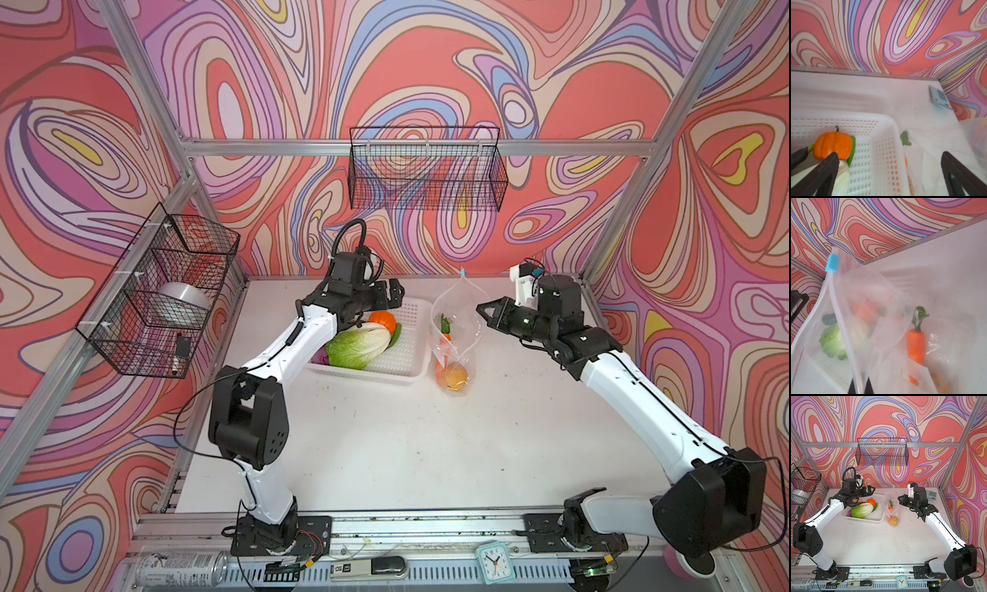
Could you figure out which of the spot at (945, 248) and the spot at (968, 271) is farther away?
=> the spot at (945, 248)
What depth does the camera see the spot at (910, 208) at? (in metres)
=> 0.429 metres
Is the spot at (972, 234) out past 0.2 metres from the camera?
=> yes
